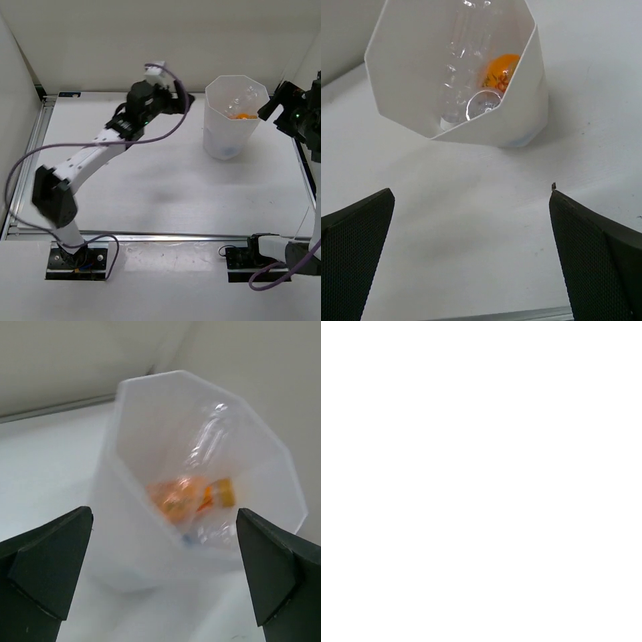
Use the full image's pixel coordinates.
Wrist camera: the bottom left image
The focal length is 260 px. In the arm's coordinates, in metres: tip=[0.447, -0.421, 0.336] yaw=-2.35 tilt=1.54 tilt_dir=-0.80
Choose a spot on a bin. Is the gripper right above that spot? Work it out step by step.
Bin: pixel (127, 535)
Where the gripper would land: (63, 612)
Error right in the image ≈ 0.019 m
Error up in the image ≈ 0.043 m
Image right, in the arm's axes = (cos(yaw), sin(yaw)) = (cos(-2.35), sin(-2.35)) = (-0.703, -0.711)
Image up, in the arm's axes = (-sin(yaw), cos(yaw)) = (0.711, -0.703)
Move = error right * image right + error up * image up = 0.019 * (-0.703, -0.711) + 0.043 * (0.711, -0.703) = (0.017, -0.044) m
New position = tip + move = (0.447, -0.421) + (0.017, -0.044) = (0.464, -0.465) m
Length of the move = sqrt(0.017^2 + (-0.044)^2) = 0.047 m
Lined up (within 0.02 m)? 0.047 >= 0.02, so no
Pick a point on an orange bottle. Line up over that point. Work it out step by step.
Orange bottle: pixel (178, 496)
Where the gripper would land: (63, 612)
Error right in the image ≈ 0.088 m
Error up in the image ≈ 0.122 m
Image right, in the arm's axes = (cos(yaw), sin(yaw)) = (cos(-2.35), sin(-2.35)) = (-0.703, -0.711)
Image up, in the arm's axes = (-sin(yaw), cos(yaw)) = (0.711, -0.703)
Move = error right * image right + error up * image up = 0.088 * (-0.703, -0.711) + 0.122 * (0.711, -0.703) = (0.025, -0.148) m
New position = tip + move = (0.447, -0.421) + (0.025, -0.148) = (0.472, -0.569) m
Length of the move = sqrt(0.025^2 + (-0.148)^2) = 0.150 m
Already lined up (within 0.02 m)? 0.150 >= 0.02, so no
